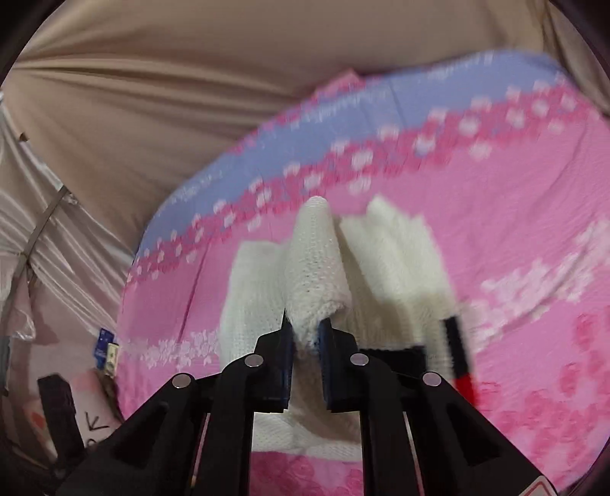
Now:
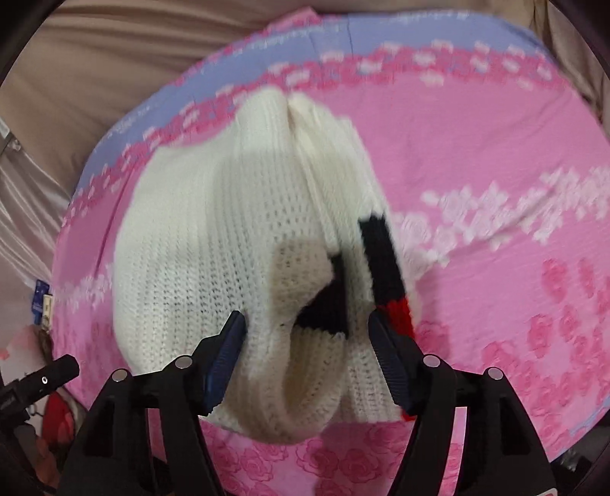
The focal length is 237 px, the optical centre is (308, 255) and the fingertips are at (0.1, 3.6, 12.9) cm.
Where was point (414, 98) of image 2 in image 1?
[469, 179]
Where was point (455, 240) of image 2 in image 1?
[506, 317]
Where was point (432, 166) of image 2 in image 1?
[489, 253]
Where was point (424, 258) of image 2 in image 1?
[484, 335]
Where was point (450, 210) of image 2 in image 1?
[503, 292]
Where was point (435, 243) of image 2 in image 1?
[491, 322]
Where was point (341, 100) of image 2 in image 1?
[409, 191]
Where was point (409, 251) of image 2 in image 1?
[473, 332]
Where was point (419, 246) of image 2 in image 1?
[480, 326]
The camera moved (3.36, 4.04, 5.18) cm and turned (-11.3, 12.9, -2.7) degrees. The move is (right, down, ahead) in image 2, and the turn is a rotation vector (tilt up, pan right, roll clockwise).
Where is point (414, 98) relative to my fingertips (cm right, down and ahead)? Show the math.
Same point in image 1: (469, 179)
Lens distortion: too large to triangulate
Estimated depth ≈ 20.4 cm
Right of the camera ≈ 12.0 cm
Down from the camera ≈ -17.8 cm
From the fingertips = (right, down, depth) − fingertips = (12.0, -17.8, 20.4) − (0.1, 3.6, 12.9) = (11.9, -21.4, 7.5) cm
Between the fingers? no
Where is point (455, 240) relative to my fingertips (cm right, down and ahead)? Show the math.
Same point in image 1: (506, 317)
Lens distortion: too large to triangulate
Estimated depth ≈ 14.5 cm
Right of the camera ≈ 10.5 cm
Down from the camera ≈ -1.1 cm
From the fingertips = (right, down, depth) − fingertips = (10.5, -1.1, 14.5) − (0.1, 3.6, 12.9) = (10.4, -4.7, 1.6) cm
Between the fingers? no
